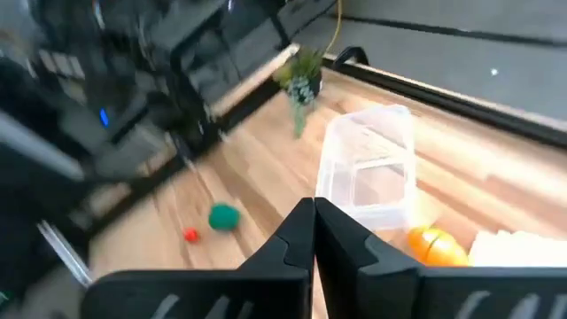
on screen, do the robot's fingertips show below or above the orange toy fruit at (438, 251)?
above
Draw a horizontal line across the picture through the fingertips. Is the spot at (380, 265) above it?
no
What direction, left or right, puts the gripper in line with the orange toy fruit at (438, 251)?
right
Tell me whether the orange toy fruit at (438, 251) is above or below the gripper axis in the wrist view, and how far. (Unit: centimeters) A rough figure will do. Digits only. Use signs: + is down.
15
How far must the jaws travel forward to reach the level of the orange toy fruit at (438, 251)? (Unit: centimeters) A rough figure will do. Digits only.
16
